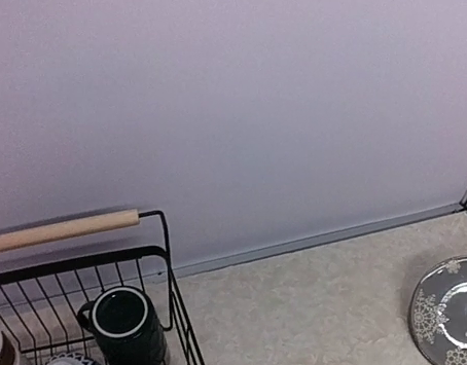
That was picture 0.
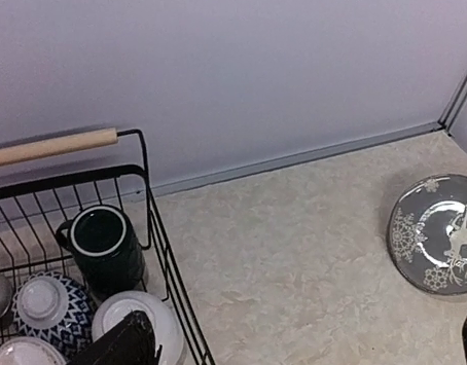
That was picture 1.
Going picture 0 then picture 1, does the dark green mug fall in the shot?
no

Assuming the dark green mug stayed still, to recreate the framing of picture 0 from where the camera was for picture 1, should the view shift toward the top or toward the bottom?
toward the top

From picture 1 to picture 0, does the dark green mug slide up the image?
no

